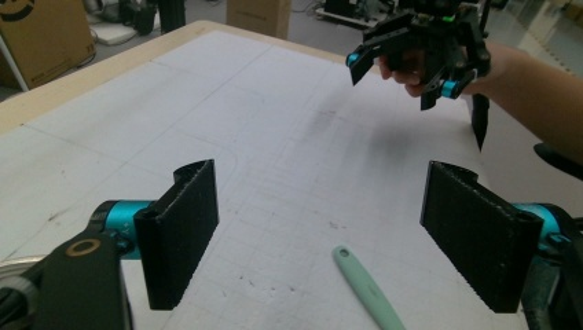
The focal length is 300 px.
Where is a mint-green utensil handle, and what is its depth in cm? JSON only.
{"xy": [367, 290], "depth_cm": 22.5}
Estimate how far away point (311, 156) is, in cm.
34.9
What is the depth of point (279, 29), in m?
2.22
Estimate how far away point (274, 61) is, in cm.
53.1
